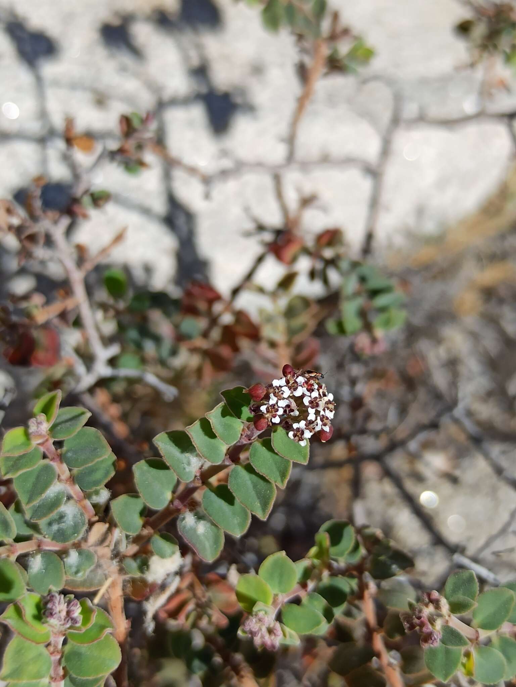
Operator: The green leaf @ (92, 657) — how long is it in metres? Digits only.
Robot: 0.012
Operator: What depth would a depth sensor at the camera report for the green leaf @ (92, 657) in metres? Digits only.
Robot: 0.187
